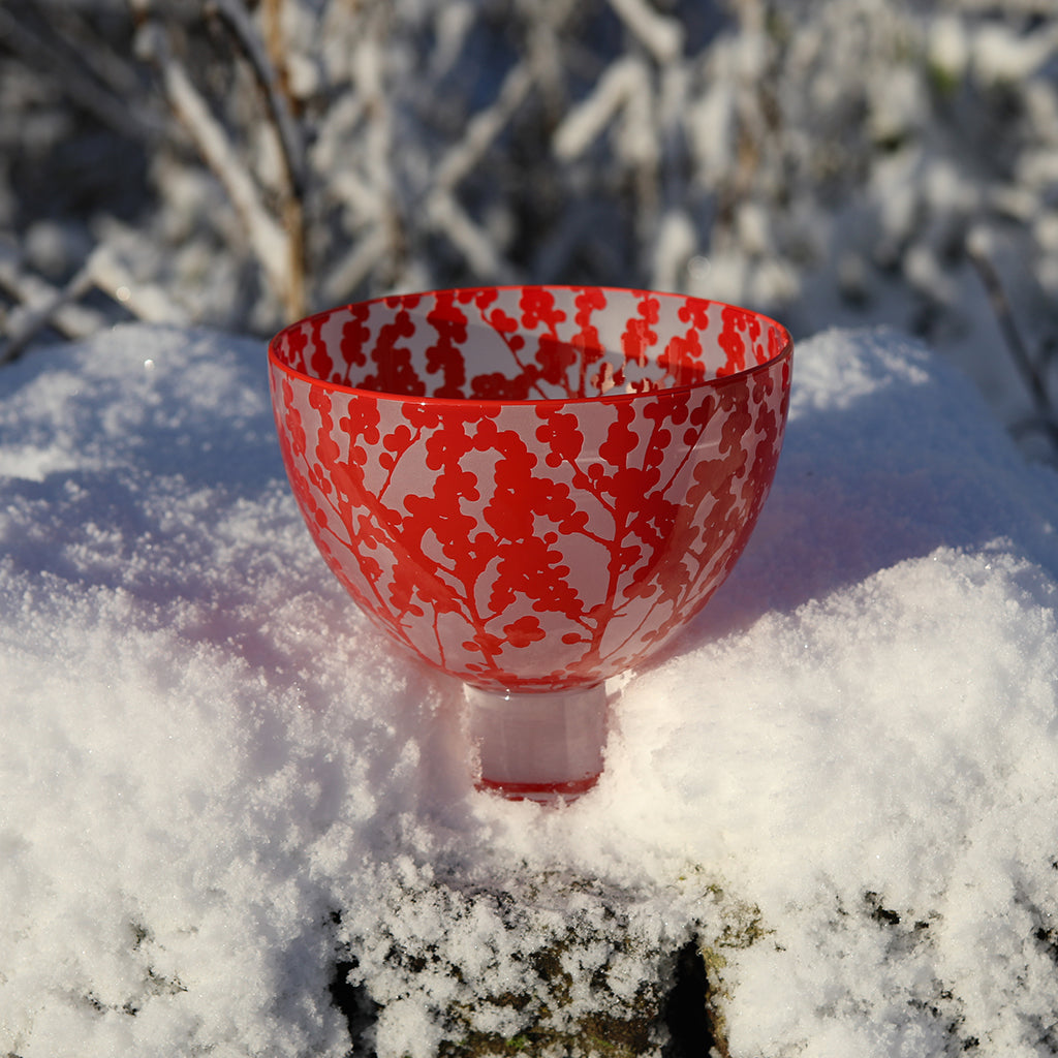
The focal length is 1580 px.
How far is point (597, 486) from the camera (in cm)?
40.4
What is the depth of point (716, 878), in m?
0.452
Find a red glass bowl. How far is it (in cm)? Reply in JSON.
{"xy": [531, 477], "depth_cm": 40.2}
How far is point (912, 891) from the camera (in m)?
0.429
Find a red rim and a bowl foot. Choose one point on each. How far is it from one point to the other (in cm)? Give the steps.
Red rim: at (530, 402), depth ≈ 39.6 cm
Bowl foot: at (538, 741), depth ≈ 47.2 cm
Difference across the image ≈ 9.5 cm
Depth difference = 47.2 − 39.6 = 7.6 cm
Total distance = √(difference across the image² + depth difference²) = √(9.5² + 7.6²) = 12.2 cm
